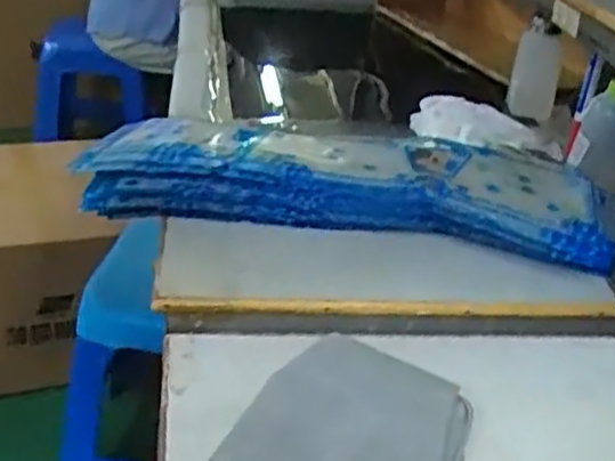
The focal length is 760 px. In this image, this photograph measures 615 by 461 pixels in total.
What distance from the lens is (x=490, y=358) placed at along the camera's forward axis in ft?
1.884

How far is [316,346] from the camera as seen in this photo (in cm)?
55.2

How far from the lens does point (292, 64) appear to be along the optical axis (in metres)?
1.685

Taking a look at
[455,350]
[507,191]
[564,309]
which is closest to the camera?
[455,350]

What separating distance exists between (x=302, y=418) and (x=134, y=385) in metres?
1.231

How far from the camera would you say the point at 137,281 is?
3.881ft

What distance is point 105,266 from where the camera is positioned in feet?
4.039

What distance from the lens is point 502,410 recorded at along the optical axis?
523 mm

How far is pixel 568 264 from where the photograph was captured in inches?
25.93

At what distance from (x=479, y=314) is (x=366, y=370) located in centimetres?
15.0

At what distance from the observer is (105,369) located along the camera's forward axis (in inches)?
62.94

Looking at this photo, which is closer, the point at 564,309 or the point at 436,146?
the point at 564,309

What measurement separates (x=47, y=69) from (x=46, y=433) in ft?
3.273

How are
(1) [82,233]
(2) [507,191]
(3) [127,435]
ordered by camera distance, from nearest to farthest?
(2) [507,191], (1) [82,233], (3) [127,435]

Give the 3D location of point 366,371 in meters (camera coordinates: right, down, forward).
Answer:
(0.040, 0.095, 0.518)

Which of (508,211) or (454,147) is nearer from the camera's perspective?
(508,211)

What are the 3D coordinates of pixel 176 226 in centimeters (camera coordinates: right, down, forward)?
(-11.8, -0.4, 68.4)

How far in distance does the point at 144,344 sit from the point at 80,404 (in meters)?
0.567

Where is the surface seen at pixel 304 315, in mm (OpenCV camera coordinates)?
(-3, 68, 608)

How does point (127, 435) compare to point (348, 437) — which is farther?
point (127, 435)

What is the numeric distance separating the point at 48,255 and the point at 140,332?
338mm

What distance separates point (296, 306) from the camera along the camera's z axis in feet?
1.993

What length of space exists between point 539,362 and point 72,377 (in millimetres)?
1254
